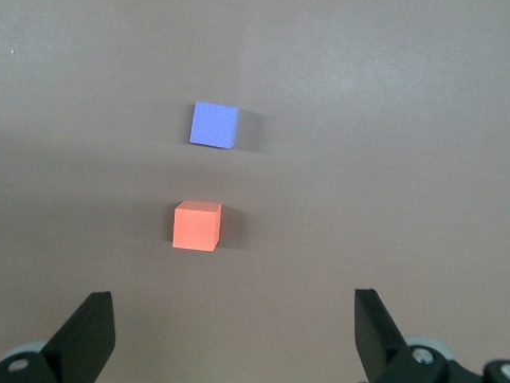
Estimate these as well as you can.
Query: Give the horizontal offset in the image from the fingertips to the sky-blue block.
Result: left by 5.3 centimeters
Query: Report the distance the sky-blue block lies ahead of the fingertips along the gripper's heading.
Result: 44.4 centimeters
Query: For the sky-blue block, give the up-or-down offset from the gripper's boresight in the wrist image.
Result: up by 4.9 centimeters
